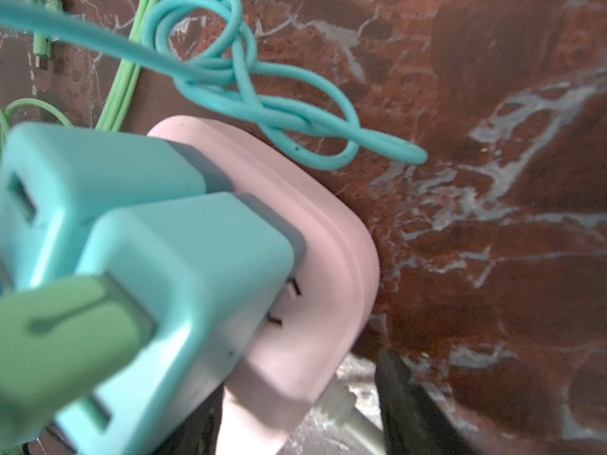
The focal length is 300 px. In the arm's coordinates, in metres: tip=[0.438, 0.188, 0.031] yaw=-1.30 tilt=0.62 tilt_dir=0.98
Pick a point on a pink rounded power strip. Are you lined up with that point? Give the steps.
Pink rounded power strip: at (282, 374)
Going straight down, the gripper lands at: (293, 362)
Error right in the picture ≈ 0.000 m
Error up in the picture ≈ 0.001 m
Picture right, in the arm's axes = (cos(yaw), sin(yaw)) = (cos(-1.30), sin(-1.30)) = (0.267, -0.964)
Picture up, in the arm's axes = (-sin(yaw), cos(yaw)) = (0.964, 0.267)
Move = error right * picture right + error up * picture up = 0.000 * (0.267, -0.964) + 0.001 * (0.964, 0.267) = (0.001, 0.000) m
Target = tip + move = (0.438, 0.188) + (0.001, 0.000) = (0.439, 0.188) m
Length of the move = sqrt(0.001^2 + 0.000^2) = 0.001 m
Lined up (within 0.02 m)? 0.001 < 0.02, so yes
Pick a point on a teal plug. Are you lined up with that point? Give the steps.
Teal plug: at (72, 173)
Going straight down, the gripper lands at: (293, 362)
Error right in the picture ≈ -0.018 m
Error up in the picture ≈ 0.054 m
Picture right, in the arm's axes = (cos(yaw), sin(yaw)) = (cos(-1.30), sin(-1.30)) = (0.267, -0.964)
Picture up, in the arm's axes = (-sin(yaw), cos(yaw)) = (0.964, 0.267)
Move = error right * picture right + error up * picture up = -0.018 * (0.267, -0.964) + 0.054 * (0.964, 0.267) = (0.047, 0.032) m
Target = tip + move = (0.438, 0.188) + (0.047, 0.032) = (0.485, 0.220) m
Length of the move = sqrt(0.047^2 + 0.032^2) = 0.057 m
Lined up (within 0.02 m)? 0.057 >= 0.02, so no
